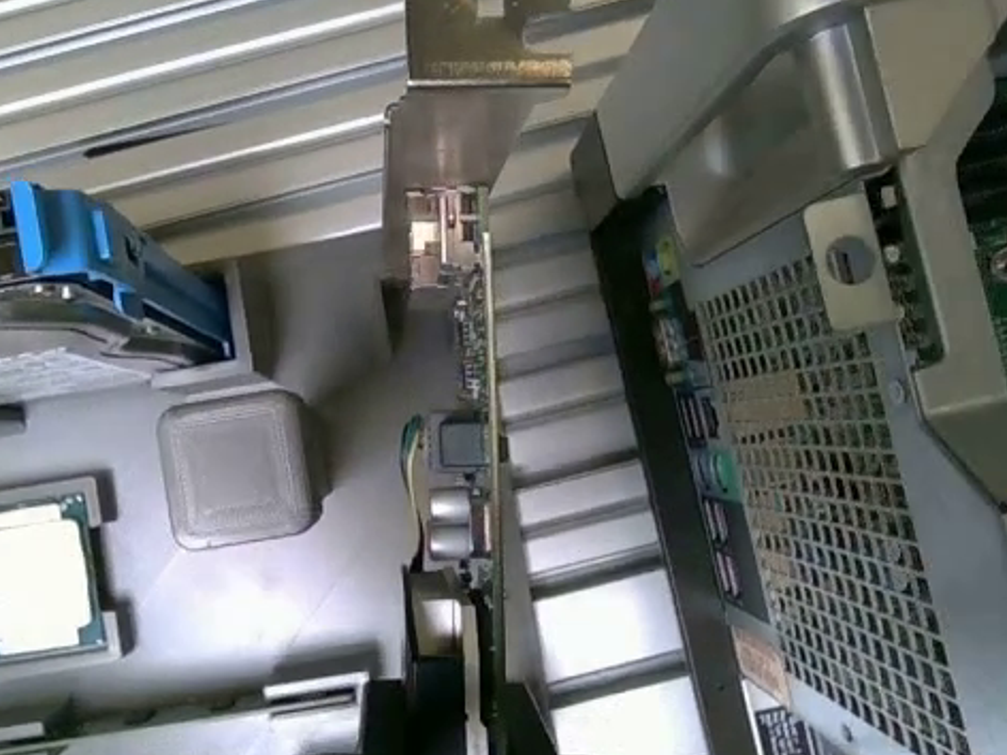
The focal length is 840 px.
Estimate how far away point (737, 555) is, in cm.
26.5
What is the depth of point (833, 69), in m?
0.15
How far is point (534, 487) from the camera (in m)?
0.31
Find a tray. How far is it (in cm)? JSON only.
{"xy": [321, 600], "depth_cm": 30.0}
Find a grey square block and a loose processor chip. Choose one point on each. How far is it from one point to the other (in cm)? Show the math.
Grey square block: pixel (235, 472), depth ≈ 16.2 cm
Loose processor chip: pixel (26, 579), depth ≈ 28.8 cm
Gap in the image plane ≈ 10.7 cm
Depth gap = 28.8 − 16.2 = 12.6 cm
Total distance = √(gap in the image plane² + depth gap²) = √(10.7² + 12.6²) = 16.5 cm
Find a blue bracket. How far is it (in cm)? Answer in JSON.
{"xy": [65, 237], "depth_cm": 15.6}
